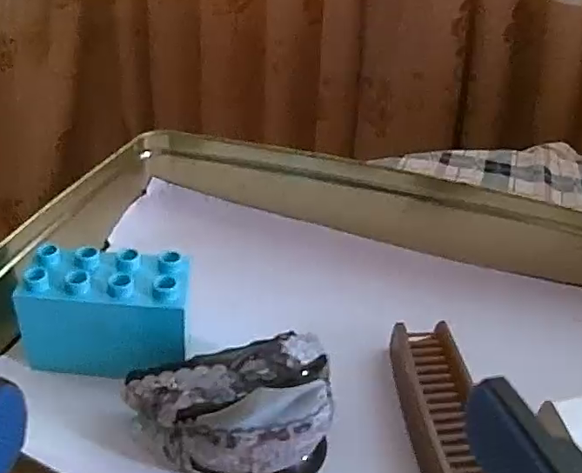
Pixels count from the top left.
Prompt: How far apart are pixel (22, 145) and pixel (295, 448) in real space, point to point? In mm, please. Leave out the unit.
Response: 1016

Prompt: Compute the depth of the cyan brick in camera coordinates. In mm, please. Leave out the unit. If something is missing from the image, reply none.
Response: 172

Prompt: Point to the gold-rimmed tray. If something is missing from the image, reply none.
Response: (443, 193)

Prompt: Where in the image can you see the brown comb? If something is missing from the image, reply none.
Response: (443, 436)

